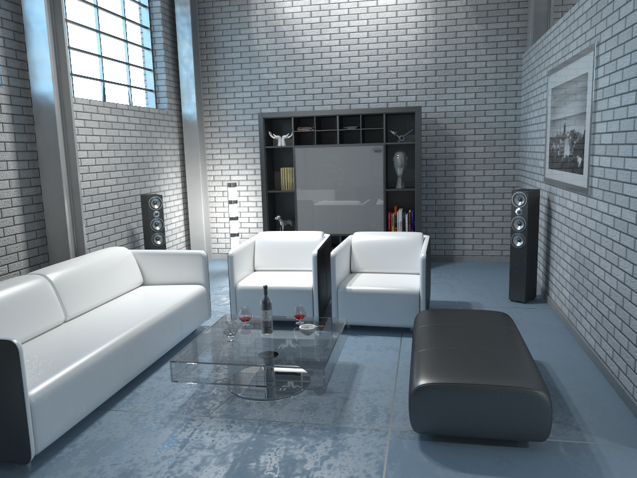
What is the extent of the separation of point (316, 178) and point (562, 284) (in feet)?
10.1

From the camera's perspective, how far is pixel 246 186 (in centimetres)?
743

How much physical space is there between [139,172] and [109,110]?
0.82 m

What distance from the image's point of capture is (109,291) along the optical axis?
13.8ft

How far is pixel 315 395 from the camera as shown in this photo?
333cm

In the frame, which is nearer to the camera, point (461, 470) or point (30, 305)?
point (461, 470)

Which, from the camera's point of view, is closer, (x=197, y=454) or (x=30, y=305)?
(x=197, y=454)

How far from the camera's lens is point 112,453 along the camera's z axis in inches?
108

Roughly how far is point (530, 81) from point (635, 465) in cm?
451

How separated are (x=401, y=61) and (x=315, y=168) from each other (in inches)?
67.7

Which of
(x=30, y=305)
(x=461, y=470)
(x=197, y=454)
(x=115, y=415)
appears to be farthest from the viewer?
(x=30, y=305)

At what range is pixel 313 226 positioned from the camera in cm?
674

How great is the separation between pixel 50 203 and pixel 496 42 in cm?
519

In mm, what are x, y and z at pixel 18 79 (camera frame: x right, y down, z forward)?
(-2384, -1270, 4392)

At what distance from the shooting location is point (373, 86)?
22.7 feet

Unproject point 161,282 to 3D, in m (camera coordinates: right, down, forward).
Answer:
(-1.34, 0.37, 4.69)

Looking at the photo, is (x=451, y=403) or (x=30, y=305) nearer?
(x=451, y=403)

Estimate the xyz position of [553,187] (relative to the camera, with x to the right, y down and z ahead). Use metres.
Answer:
(2.10, -0.46, 4.92)

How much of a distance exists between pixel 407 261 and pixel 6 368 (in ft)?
10.6

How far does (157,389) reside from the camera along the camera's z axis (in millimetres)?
3473

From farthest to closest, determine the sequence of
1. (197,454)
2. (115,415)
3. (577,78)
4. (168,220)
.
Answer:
(168,220) → (577,78) → (115,415) → (197,454)

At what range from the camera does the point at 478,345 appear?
10.2ft

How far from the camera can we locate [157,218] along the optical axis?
5.71m
